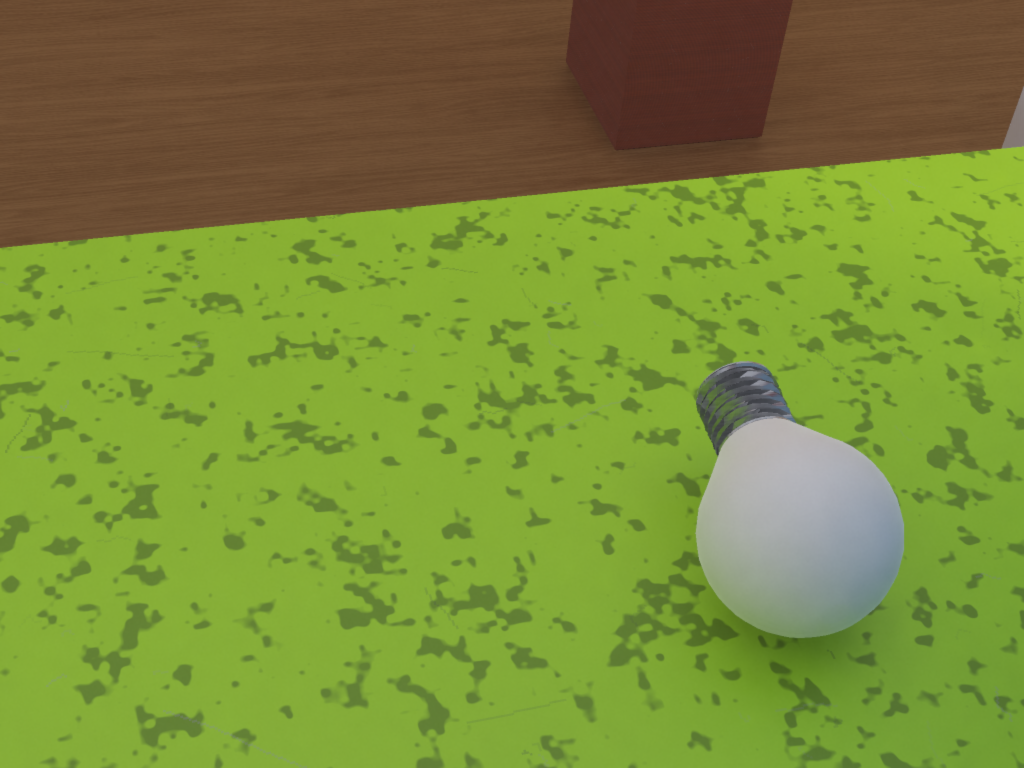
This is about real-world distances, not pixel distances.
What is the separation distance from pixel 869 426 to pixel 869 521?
10.6 centimetres

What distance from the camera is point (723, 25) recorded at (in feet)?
6.547

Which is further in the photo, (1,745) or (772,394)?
(772,394)

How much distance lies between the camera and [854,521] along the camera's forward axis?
1.288ft

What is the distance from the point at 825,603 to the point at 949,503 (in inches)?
3.82

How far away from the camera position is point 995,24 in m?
2.454

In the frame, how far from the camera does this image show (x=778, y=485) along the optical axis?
1.301ft

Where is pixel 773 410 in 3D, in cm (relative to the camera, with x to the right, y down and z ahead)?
(7.6, 0.8, 43.8)

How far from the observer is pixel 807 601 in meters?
0.395

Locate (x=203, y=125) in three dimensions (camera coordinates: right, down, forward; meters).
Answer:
(-0.424, -0.355, 2.060)

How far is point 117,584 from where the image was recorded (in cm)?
42.3

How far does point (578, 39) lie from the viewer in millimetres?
2181

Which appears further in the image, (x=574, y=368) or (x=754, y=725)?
(x=574, y=368)

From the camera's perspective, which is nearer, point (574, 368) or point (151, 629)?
point (151, 629)

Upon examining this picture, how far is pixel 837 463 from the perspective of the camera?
0.401 m

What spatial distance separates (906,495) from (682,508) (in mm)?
73

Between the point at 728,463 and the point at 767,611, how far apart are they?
0.042 metres

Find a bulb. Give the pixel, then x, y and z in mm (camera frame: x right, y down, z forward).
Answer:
(790, 513), at (73, 34, 392)
